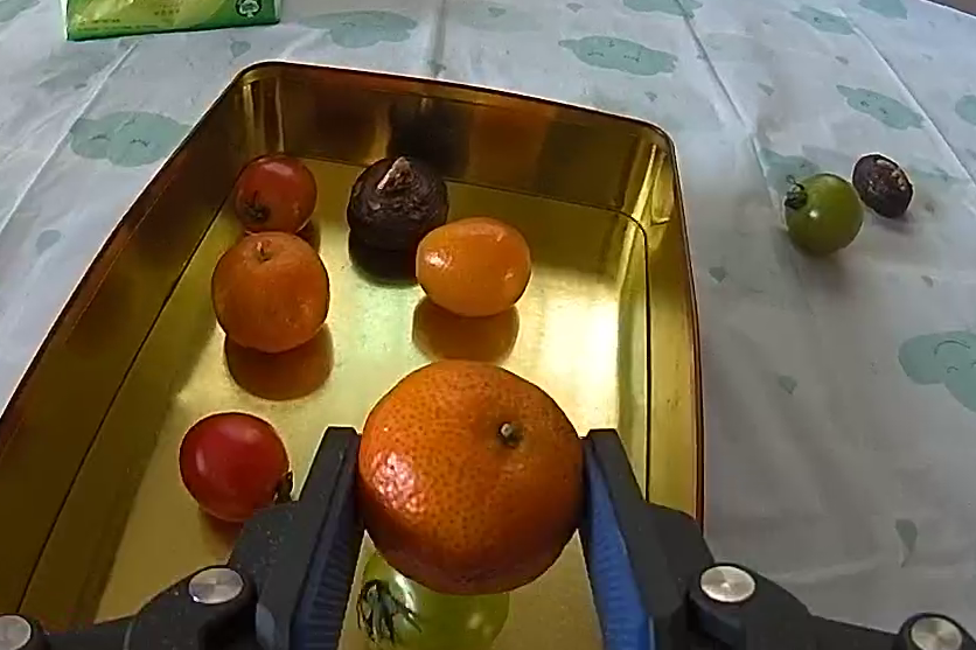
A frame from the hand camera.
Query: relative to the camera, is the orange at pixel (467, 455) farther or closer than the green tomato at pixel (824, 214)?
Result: closer
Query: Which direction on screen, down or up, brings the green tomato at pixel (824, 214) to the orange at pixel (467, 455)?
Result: down
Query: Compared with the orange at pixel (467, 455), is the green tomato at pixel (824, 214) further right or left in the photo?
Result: right
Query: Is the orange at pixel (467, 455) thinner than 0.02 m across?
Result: no
